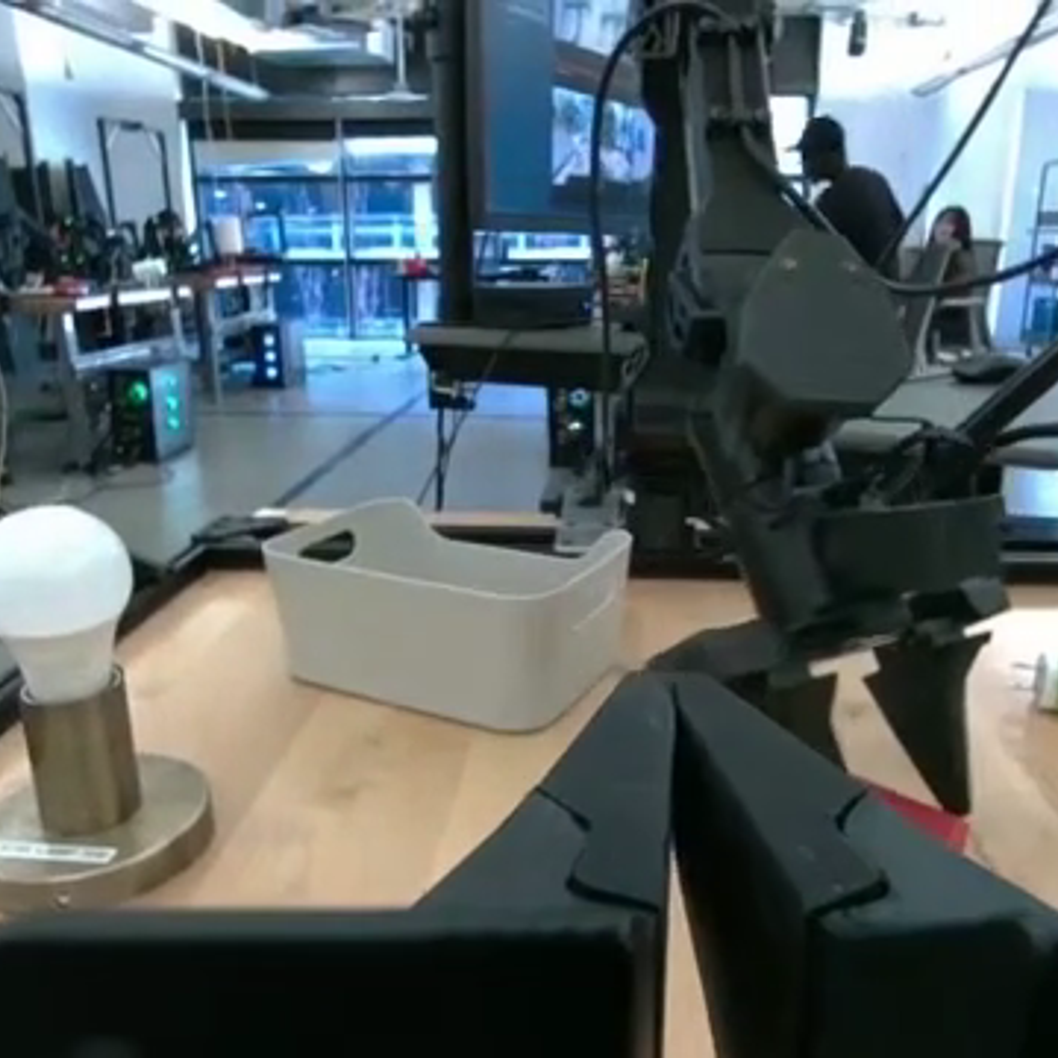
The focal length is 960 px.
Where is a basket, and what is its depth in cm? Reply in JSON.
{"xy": [439, 627], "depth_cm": 50.7}
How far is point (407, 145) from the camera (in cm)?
476.3
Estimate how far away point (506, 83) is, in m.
1.063
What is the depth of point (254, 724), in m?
0.532
